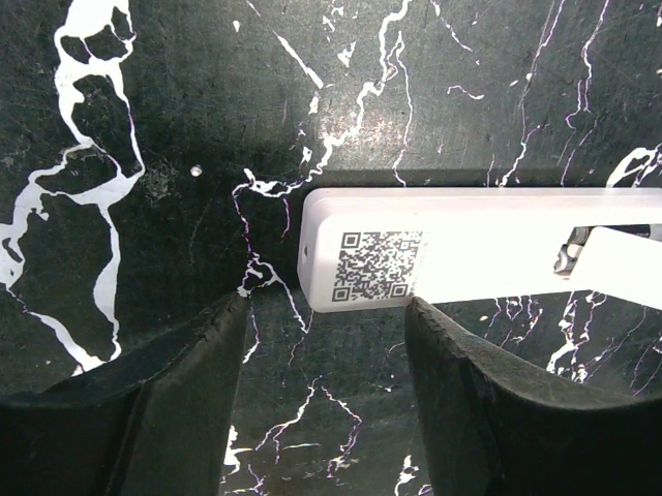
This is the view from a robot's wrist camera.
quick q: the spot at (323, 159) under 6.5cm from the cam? Nope.
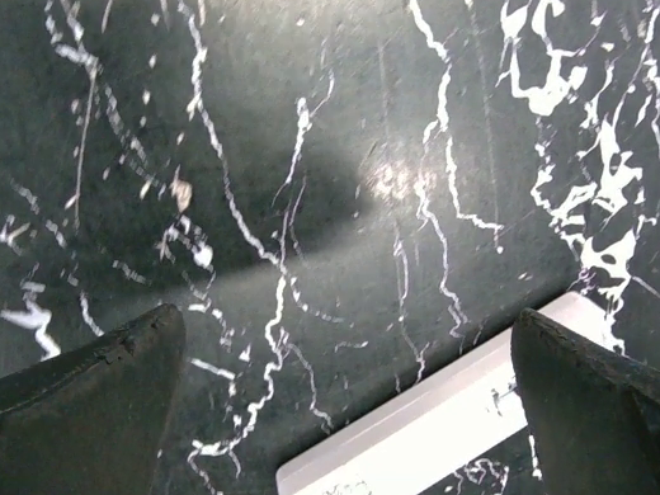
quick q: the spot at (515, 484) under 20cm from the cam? Nope.
